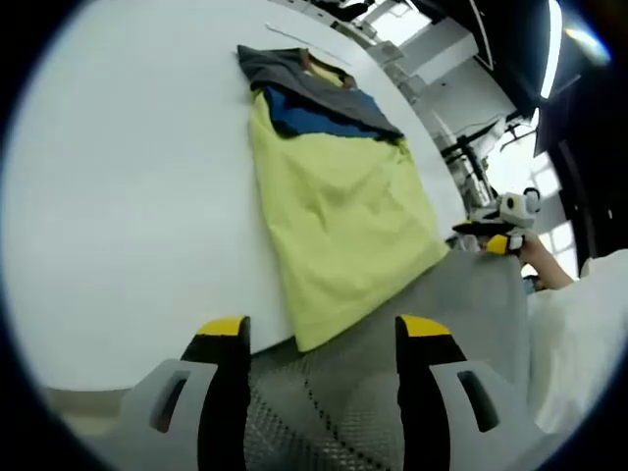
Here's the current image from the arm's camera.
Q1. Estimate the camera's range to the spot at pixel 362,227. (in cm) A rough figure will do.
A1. 22 cm

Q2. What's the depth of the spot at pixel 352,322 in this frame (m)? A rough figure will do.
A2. 0.17 m

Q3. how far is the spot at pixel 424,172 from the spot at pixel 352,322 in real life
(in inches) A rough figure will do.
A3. 17 in

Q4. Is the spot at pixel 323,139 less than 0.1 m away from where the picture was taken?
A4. nope

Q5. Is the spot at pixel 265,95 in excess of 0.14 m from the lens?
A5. yep

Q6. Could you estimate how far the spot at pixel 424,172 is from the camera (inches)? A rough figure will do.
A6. 18 in

